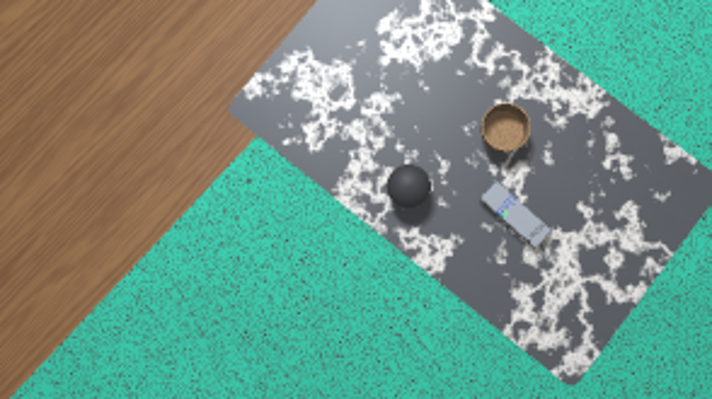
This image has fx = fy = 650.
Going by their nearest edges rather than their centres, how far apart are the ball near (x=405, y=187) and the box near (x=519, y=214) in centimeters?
5.0
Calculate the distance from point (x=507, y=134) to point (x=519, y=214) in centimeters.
8.1
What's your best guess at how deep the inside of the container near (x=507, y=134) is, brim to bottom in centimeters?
2.3
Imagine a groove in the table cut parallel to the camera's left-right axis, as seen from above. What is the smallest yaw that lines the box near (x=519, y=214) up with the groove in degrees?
43
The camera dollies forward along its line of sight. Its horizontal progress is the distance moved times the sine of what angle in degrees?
6
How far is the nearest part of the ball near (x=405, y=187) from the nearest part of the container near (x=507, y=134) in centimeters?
6.5
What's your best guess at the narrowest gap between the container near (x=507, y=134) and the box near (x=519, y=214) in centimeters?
2.9
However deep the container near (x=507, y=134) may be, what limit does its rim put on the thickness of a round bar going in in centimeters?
4.5
